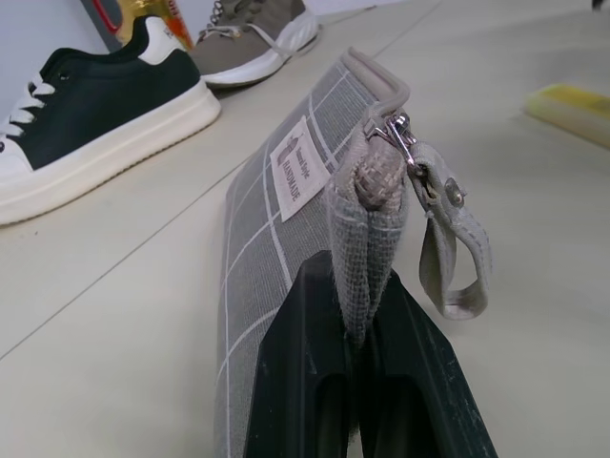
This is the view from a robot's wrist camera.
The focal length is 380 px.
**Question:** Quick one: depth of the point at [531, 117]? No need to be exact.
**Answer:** 23 cm

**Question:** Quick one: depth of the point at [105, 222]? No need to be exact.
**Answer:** 29 cm

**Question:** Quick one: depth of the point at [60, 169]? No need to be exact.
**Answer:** 32 cm

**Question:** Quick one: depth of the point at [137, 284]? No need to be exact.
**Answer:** 21 cm

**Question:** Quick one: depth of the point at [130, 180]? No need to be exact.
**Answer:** 34 cm

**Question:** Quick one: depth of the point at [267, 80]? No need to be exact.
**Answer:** 46 cm

